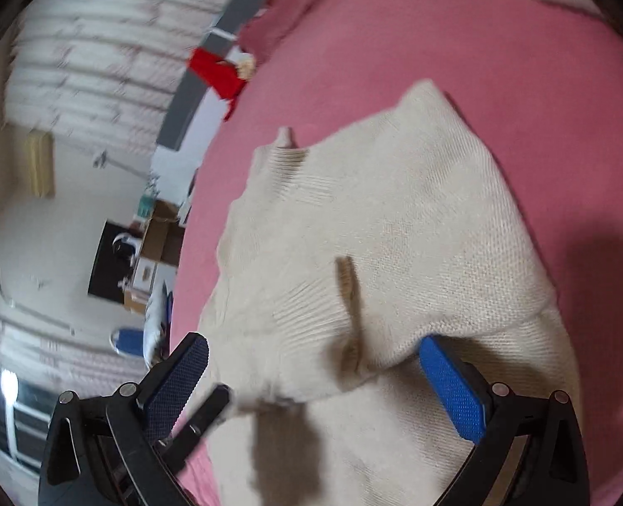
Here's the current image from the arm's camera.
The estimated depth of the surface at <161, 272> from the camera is 174.9cm.
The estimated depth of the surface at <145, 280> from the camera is 165.4cm.
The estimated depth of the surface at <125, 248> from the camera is 182.6cm.
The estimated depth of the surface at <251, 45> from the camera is 100.4cm.
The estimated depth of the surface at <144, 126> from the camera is 145.8cm.
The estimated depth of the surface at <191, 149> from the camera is 162.3cm.
